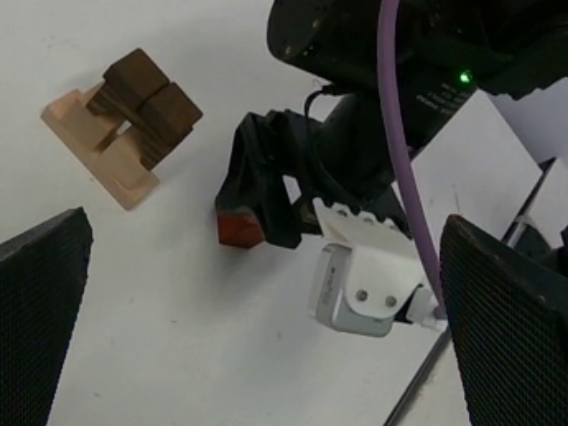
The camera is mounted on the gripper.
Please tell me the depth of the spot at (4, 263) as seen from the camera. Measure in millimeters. 109 mm or so.
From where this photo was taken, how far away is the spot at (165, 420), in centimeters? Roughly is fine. It's 42 cm away.
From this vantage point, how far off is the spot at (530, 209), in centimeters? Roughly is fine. Approximately 81 cm.
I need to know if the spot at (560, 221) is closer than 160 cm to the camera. yep
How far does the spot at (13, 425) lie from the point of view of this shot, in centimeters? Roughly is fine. Close to 11 cm.
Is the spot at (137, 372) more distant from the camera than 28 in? nope
